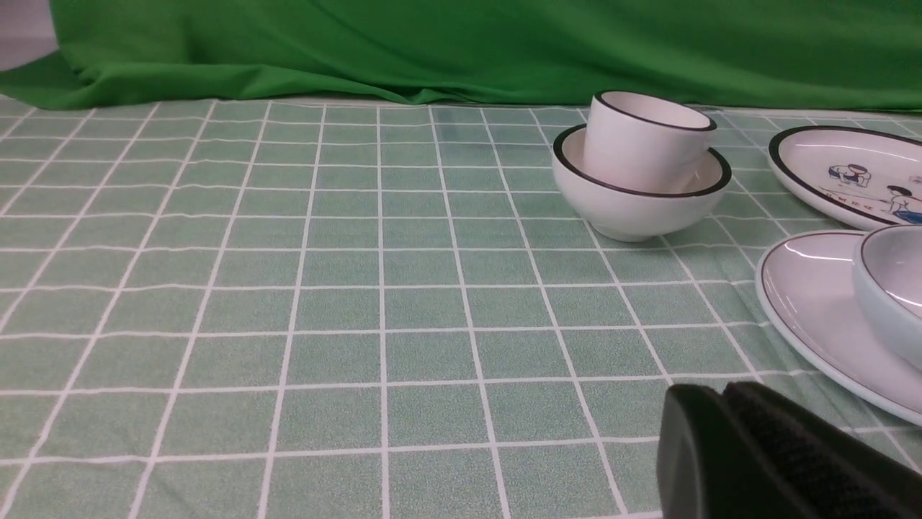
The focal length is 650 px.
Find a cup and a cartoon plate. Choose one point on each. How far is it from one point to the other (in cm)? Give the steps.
Cup: pixel (648, 134), depth ≈ 38.0 cm
Cartoon plate: pixel (850, 168), depth ≈ 54.8 cm
Difference in the image plane ≈ 21.6 cm
Depth difference = 54.8 − 38.0 = 16.8 cm
Straight-line distance = √(difference in the image plane² + depth difference²) = √(21.6² + 16.8²) = 27.4 cm
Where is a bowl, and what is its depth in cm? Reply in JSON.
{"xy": [888, 251], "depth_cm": 36.1}
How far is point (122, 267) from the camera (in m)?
0.373
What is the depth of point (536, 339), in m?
0.348
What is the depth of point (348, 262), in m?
0.394
